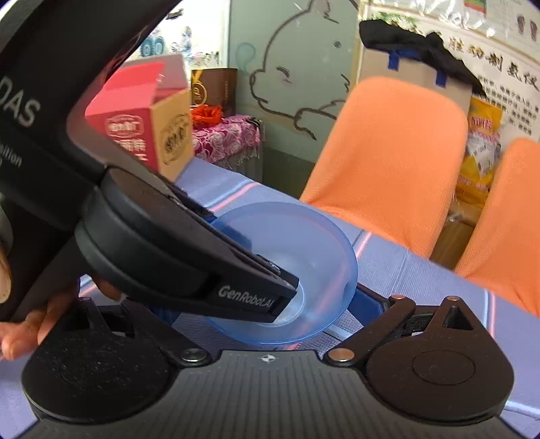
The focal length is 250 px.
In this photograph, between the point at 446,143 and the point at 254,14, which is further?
the point at 254,14

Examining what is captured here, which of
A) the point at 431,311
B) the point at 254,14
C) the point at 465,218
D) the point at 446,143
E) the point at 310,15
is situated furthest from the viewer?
the point at 254,14

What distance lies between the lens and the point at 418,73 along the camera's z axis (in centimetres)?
65.9

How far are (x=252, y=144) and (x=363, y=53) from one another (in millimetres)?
772

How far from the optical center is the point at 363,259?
0.21m

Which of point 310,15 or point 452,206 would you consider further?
point 310,15

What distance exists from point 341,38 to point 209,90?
31.49 inches

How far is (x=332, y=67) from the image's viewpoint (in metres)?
1.05

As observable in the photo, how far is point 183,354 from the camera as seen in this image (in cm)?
5.6

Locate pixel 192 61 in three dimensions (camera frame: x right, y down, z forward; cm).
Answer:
(-58.8, -120.4, 158.2)

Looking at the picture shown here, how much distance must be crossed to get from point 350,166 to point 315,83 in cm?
73.7

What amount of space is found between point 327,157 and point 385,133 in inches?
7.31

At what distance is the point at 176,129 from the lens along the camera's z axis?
0.29 m

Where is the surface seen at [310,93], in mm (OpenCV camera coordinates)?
(215, -668, 1196)

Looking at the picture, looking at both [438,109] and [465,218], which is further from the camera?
[465,218]

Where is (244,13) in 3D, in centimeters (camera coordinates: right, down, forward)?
(-14.8, -125.0, 113.5)

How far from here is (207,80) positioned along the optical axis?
127.7 centimetres

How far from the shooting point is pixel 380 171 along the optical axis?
24.15 inches

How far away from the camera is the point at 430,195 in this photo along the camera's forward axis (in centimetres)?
52.1

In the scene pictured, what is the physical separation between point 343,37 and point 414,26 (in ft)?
1.19

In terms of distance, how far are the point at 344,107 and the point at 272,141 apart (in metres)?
0.89

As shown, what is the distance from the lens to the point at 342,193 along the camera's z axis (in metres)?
0.71

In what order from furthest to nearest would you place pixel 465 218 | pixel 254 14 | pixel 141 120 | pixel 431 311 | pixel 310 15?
pixel 254 14, pixel 310 15, pixel 465 218, pixel 141 120, pixel 431 311
